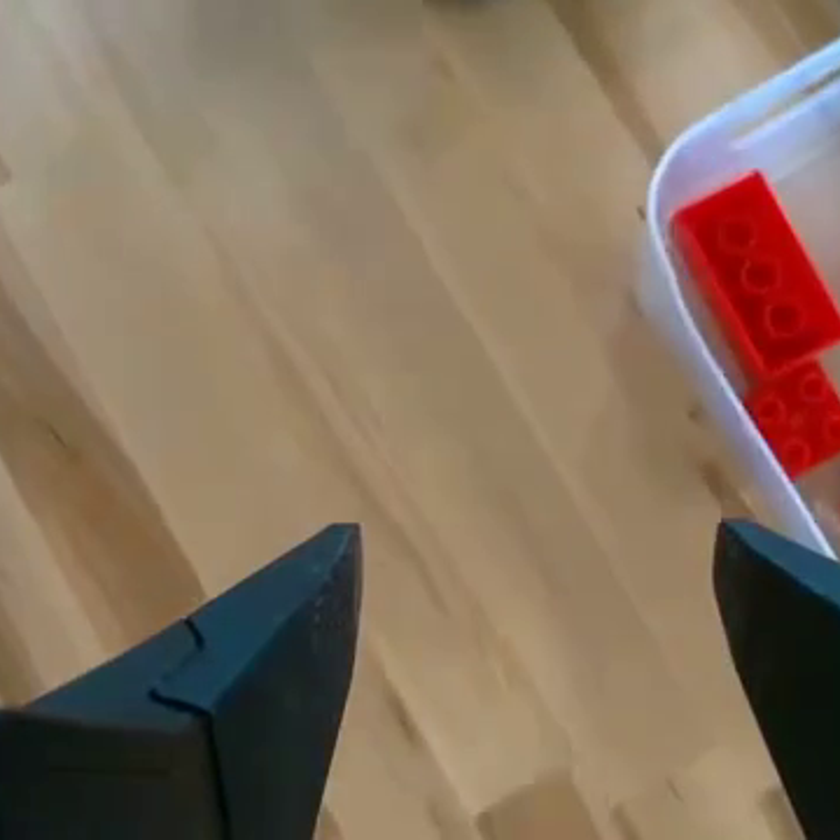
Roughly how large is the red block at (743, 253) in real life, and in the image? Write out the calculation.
True size ≈ 6.3 cm
Opposite edges: (710, 194), (802, 359)
Apparent size = √((802 − 710)² + (359 − 194)²) = 189 px
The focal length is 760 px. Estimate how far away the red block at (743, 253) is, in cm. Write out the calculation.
Depth = focal length × true size / apparent size = 760 × 6.3 / 189 = 25.3 cm
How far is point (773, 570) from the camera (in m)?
0.088
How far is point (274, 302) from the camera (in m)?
0.279
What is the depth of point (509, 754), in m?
0.270
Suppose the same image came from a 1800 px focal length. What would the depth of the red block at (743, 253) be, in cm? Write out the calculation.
Depth = focal length × true size / apparent size = 1800 × 6.3 / 189 = 60.0 cm
